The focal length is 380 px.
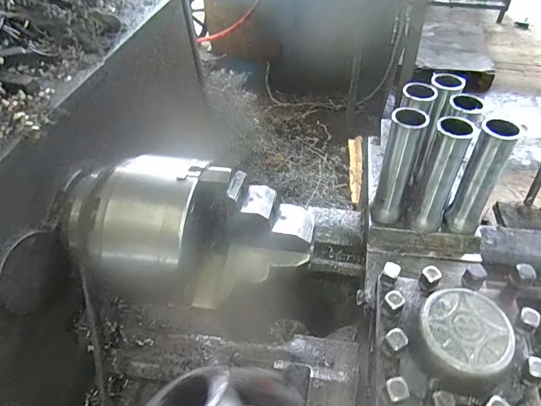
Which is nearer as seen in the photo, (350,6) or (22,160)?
(22,160)

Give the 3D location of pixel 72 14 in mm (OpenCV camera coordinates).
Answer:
(-308, -295, 618)

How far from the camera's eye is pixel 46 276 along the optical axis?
0.483 meters

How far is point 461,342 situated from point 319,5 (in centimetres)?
225.5

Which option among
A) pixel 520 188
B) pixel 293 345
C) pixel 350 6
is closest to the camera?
pixel 293 345

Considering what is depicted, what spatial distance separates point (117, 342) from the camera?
600mm

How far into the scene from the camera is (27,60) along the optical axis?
551 mm

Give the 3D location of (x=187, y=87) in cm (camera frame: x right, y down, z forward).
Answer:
(-18.0, -25.2, 84.3)

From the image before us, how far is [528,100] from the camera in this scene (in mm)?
2225

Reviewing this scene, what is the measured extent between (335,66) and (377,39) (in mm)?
334

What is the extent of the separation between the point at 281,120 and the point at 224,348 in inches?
67.99

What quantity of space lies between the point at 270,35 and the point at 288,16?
152mm

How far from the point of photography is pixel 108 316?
0.627 m

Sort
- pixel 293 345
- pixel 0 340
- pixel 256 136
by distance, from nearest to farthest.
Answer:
pixel 0 340 → pixel 293 345 → pixel 256 136

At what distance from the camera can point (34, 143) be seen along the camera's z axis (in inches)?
17.89

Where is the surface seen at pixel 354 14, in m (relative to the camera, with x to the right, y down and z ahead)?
(0.481, -1.074, 2.110)

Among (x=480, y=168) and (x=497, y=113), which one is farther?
(x=497, y=113)

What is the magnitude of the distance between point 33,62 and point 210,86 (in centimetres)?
105.7

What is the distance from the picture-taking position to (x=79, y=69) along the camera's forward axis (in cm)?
55.3

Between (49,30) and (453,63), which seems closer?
(49,30)

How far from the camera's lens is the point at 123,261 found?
1.544 feet

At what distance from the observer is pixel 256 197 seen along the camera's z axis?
493 mm

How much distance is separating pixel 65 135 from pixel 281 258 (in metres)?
0.319
